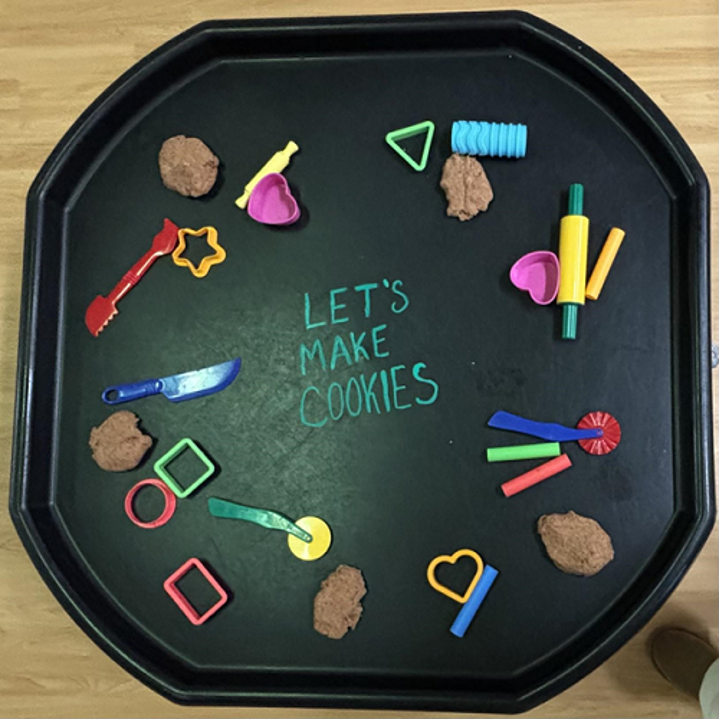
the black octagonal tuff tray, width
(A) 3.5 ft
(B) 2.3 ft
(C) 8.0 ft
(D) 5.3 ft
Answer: A
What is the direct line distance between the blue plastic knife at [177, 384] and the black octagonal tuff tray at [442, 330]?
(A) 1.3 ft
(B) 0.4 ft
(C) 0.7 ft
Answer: A
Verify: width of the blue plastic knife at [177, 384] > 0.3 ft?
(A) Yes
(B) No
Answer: B
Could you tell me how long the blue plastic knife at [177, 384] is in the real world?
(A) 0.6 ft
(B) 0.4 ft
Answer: A
